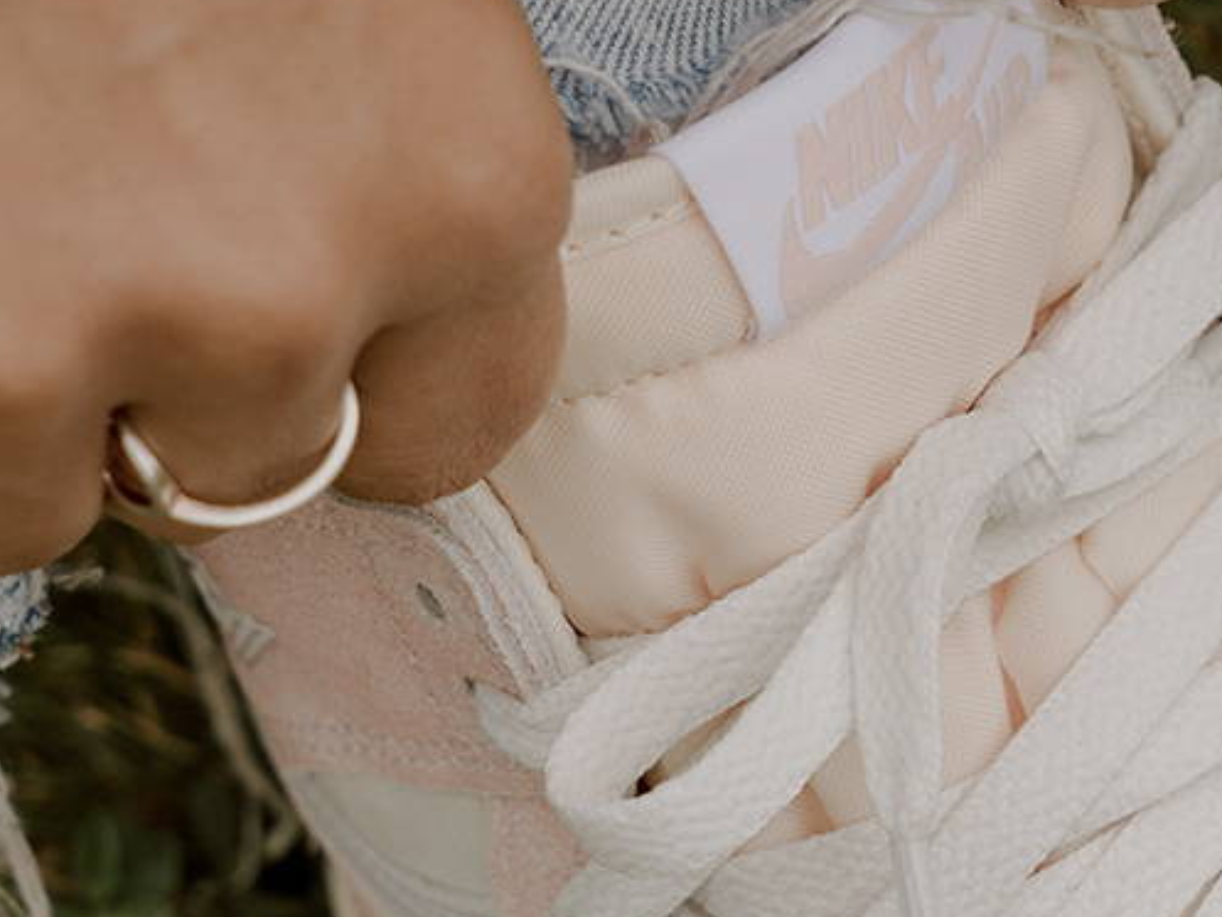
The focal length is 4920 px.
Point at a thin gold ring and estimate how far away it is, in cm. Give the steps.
Location: (188, 510)
Edges: (106, 495), (342, 465)
Span in pixels = sqrt((342 - 106)^2 + (495 - 465)^2) = 238 px
True span ≈ 2.0 cm
Depth = focal length * true span / span in pixels = 4920 * 2.0 / 238 = 41.3 cm
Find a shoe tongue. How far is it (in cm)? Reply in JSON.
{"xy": [810, 283], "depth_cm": 46.1}
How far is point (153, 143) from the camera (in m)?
0.393
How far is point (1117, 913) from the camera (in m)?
0.473
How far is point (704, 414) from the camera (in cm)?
45.7
